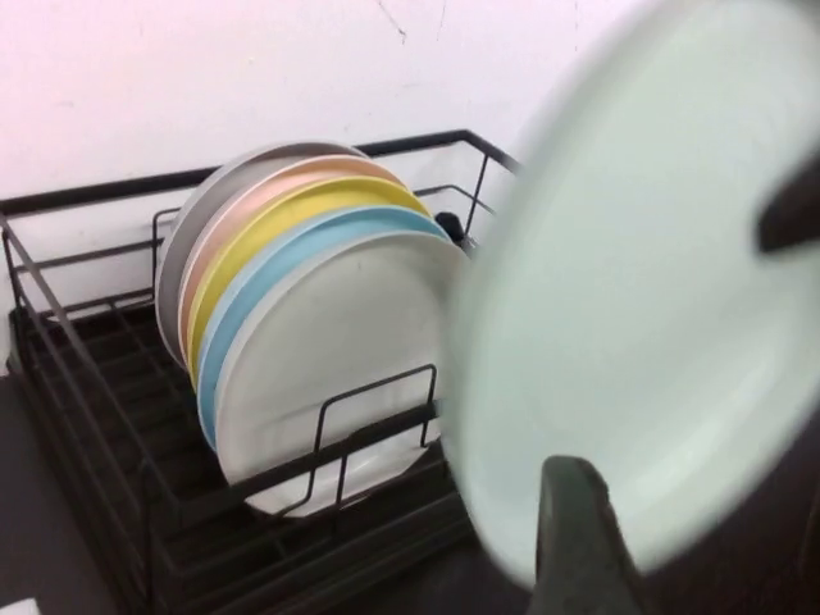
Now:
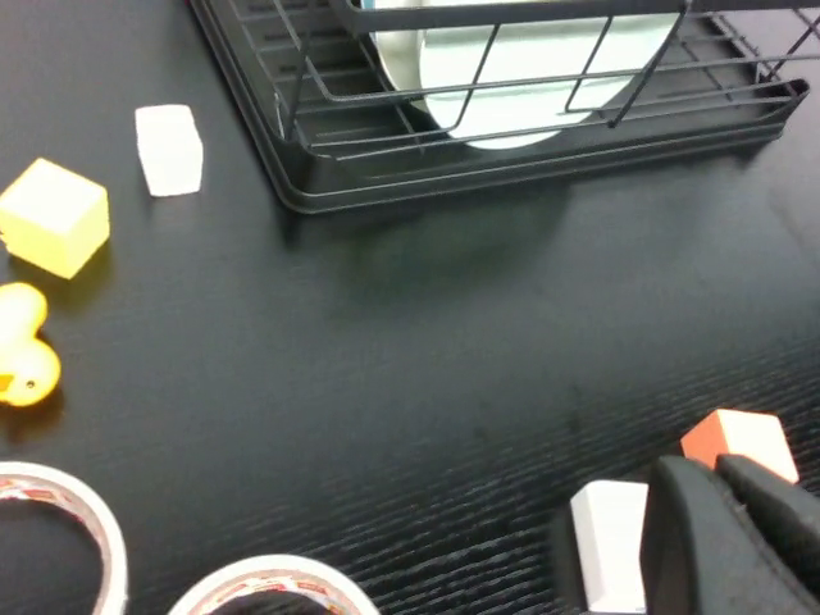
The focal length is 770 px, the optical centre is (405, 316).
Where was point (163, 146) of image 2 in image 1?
out of view
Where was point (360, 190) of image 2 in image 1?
out of view
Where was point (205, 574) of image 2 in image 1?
out of view
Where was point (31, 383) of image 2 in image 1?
out of view
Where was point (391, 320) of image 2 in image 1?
out of view
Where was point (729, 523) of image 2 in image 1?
on the gripper
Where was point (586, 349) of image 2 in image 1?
out of view
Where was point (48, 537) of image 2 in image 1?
out of view
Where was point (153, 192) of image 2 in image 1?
out of view
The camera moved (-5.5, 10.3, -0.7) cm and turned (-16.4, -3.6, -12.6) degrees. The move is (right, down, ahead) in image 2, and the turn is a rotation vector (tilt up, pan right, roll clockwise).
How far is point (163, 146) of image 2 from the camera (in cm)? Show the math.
Match in image 1: out of view, so can't triangulate
Depth ≈ 42.6 cm
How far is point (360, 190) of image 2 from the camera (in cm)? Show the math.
Match in image 1: out of view, so can't triangulate
Depth ≈ 47.3 cm
